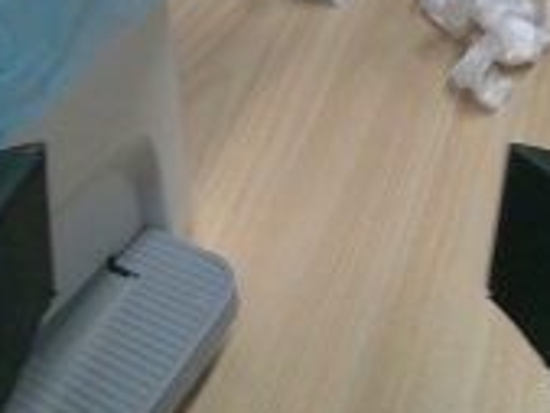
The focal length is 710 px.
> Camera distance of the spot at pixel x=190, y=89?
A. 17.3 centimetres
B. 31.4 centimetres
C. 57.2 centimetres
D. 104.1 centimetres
B.
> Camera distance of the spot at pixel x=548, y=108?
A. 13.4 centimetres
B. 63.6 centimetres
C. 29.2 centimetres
C.
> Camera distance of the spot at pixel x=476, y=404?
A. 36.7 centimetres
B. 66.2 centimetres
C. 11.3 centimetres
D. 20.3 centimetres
D.
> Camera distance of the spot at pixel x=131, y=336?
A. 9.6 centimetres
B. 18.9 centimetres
B.
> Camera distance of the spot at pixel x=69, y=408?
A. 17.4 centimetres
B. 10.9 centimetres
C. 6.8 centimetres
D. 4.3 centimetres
A.
